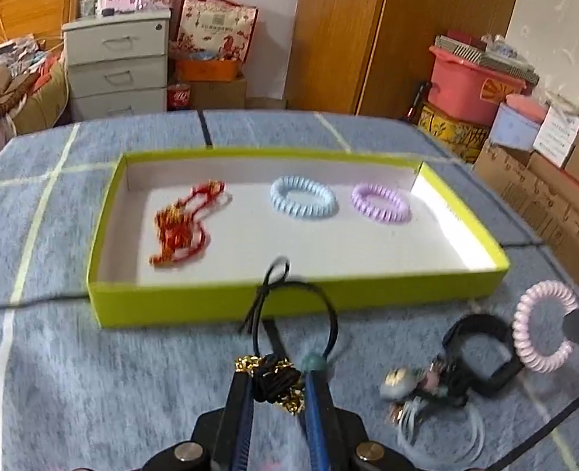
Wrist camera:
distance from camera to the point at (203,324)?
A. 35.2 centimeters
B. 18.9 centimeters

B

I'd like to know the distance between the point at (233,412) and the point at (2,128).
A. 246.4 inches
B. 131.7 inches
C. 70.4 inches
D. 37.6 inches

D

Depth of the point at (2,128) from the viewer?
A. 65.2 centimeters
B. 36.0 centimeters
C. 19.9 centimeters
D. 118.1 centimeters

A

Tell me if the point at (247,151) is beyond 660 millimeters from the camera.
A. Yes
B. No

B

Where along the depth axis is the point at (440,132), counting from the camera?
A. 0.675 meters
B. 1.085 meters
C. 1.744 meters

B

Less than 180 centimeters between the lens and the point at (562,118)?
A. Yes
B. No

A

